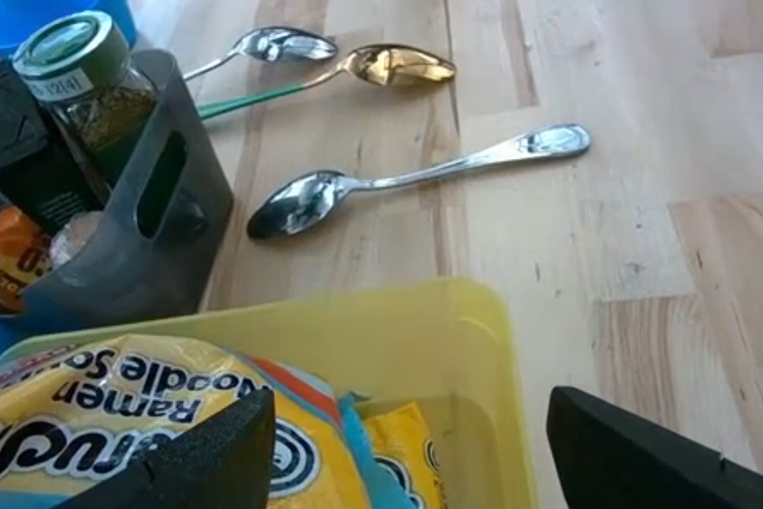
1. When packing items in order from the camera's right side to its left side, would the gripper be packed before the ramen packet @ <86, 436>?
yes
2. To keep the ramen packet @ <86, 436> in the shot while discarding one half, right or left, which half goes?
right
